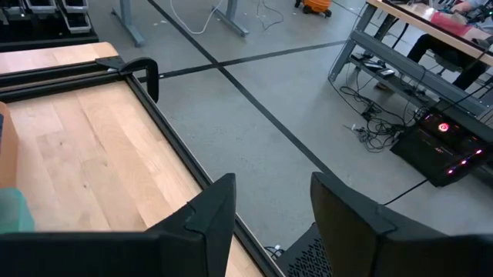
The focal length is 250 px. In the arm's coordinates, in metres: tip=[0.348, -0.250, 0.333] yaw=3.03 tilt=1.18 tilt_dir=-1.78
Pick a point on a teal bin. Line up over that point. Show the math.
Teal bin: pixel (16, 218)
Going straight down, the gripper lands: below the picture
Gap right in the picture ≈ -0.253 m
Gap up in the picture ≈ 0.090 m
Picture right, in the arm's axes = (cos(yaw), sin(yaw)) = (cos(3.03), sin(3.03)) = (-0.994, 0.111)
Picture up, in the arm's axes = (-sin(yaw), cos(yaw)) = (-0.111, -0.994)
Move = gap right · picture right + gap up · picture up = -0.253 · (-0.994, 0.111) + 0.090 · (-0.111, -0.994) = (0.241, -0.118) m
New position = tip + move = (0.348, -0.250) + (0.241, -0.118) = (0.589, -0.368) m
Distance to move = √(0.241² + (-0.118)²) = 0.268 m
Lined up before moving (within 0.02 m)? 0.268 ≥ 0.02, so no
